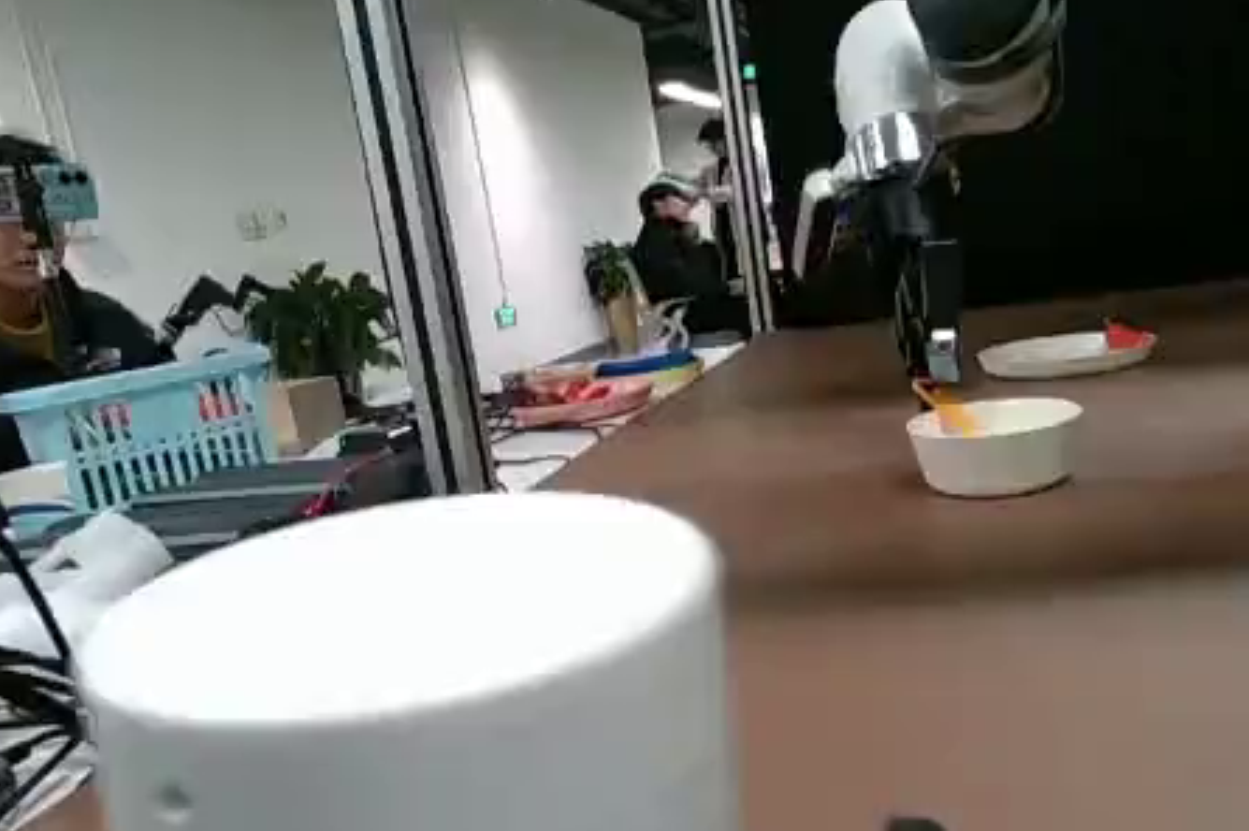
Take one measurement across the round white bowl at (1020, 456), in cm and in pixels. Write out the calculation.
True size: about 10.0 cm
Opposite edges: (915, 454), (1069, 442)
Size in pixels = sqrt((1069 - 915)^2 + (454 - 442)^2) = 154 px
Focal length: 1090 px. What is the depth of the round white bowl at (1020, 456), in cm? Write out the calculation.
Distance from the camera = focal length * true size / size in pixels = 1090 * 10.0 / 154 = 70.8 cm
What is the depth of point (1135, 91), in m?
1.654
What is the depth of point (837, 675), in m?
0.498
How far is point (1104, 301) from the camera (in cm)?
163.5
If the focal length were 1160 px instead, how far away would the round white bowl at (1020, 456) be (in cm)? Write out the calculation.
Distance from the camera = focal length * true size / size in pixels = 1160 * 10.0 / 154 = 75.3 cm
